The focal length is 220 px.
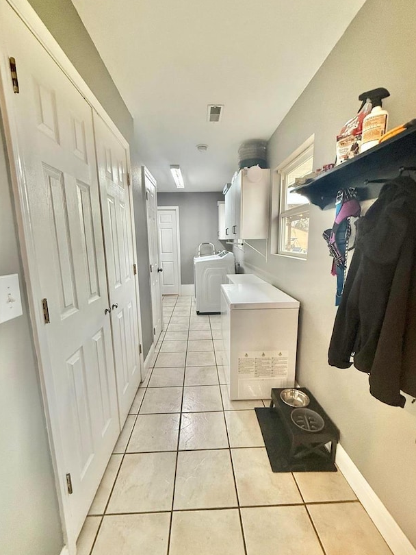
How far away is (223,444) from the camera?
58.5 inches

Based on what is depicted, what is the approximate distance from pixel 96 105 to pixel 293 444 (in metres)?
2.30

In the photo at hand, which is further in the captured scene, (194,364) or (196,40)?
(194,364)

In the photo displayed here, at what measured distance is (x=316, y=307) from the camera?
5.24 ft

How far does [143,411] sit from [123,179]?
1.88 meters

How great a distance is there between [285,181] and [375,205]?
179cm

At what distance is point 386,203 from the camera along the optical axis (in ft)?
2.63

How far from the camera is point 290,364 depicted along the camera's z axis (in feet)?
6.14

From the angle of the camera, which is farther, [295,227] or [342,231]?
[295,227]

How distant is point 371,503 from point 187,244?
16.2 feet

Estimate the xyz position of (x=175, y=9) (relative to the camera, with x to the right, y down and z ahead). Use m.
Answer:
(-0.16, -1.33, 1.14)

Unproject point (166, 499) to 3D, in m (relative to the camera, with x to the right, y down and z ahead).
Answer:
(-0.22, 1.18, 1.15)

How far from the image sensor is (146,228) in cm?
254

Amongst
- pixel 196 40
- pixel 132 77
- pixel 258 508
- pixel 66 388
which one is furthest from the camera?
pixel 132 77

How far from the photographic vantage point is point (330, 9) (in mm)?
1162

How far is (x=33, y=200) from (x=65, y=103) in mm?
556

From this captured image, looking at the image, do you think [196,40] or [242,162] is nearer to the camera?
[196,40]

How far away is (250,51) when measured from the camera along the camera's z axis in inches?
54.9

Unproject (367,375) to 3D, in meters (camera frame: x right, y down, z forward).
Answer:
(0.81, 0.50, 1.13)

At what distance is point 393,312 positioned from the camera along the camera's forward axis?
73 centimetres

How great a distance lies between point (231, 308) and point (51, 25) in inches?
69.1

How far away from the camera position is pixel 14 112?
693 mm

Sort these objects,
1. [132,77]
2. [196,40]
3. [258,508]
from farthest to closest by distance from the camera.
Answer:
[132,77], [196,40], [258,508]
